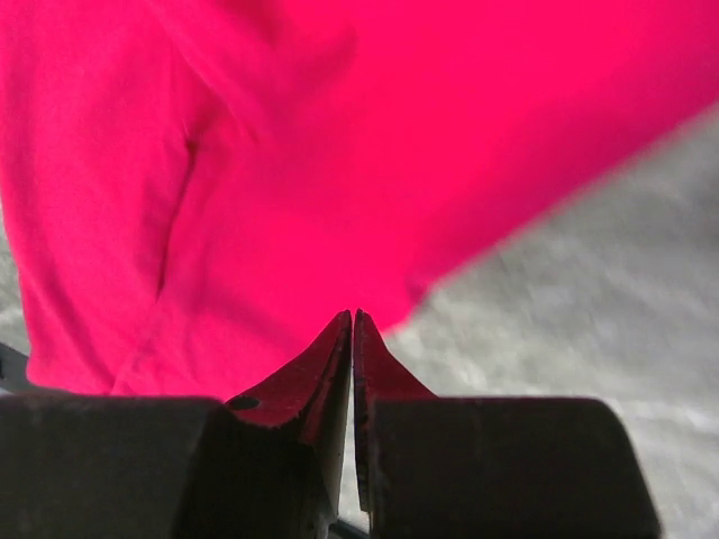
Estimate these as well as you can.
1. What's the range from the camera to pixel (198, 234)?
[A] 487 mm
[B] 238 mm
B
2. How far apart, point to point, are pixel (198, 234) and pixel (420, 176)?
[A] 131 mm
[B] 80 mm
A
3. Between pixel (467, 372) and pixel (120, 224), how far is it?
[A] 687 mm
[B] 119 mm
[C] 213 mm
[D] 383 mm
C
